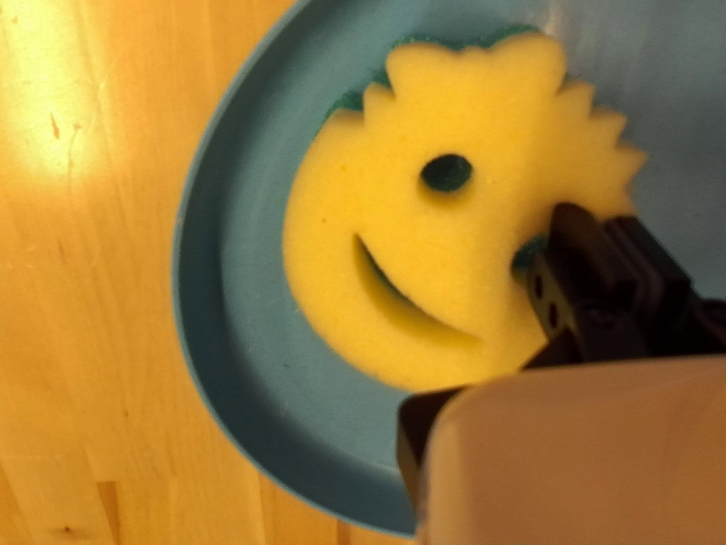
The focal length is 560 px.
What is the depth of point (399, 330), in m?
0.164
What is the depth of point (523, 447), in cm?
6.9
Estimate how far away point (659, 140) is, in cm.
18.8
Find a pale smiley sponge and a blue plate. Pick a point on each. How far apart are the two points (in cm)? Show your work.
Pale smiley sponge: pixel (453, 207), depth: about 15.2 cm
Blue plate: pixel (725, 54), depth: about 17.5 cm
Gap across the image: about 10.2 cm
Depth gap = 17.5 - 15.2 = 2.3 cm
Total distance = sqrt(gap across the image^2 + depth gap^2) = sqrt(10.2^2 + 2.3^2) = 10.5 cm
